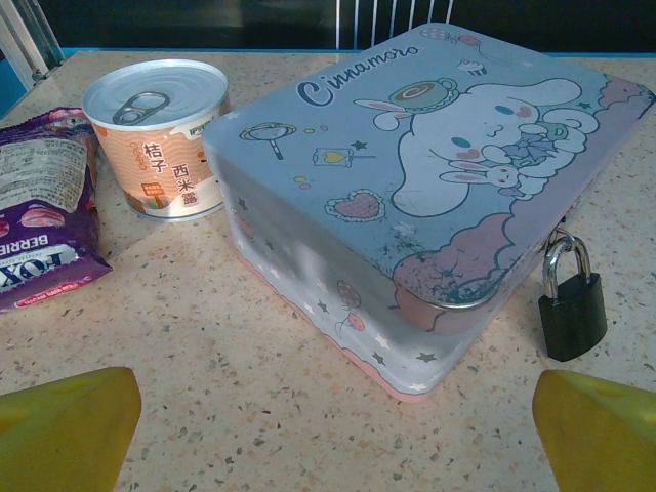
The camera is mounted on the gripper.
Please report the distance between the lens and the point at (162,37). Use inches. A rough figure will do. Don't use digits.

Seventeen inches.

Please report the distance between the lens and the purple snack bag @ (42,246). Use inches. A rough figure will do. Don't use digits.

Seven inches.

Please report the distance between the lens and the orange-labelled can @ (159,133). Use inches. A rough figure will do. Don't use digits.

Eight inches.

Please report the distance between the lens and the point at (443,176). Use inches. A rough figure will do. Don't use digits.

Six inches.

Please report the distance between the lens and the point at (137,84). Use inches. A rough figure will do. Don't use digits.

Nine inches.

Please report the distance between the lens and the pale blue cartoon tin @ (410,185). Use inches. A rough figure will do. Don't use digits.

Five inches.

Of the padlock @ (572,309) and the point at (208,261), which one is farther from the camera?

The point at (208,261).

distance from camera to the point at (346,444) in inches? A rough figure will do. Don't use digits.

Six inches.

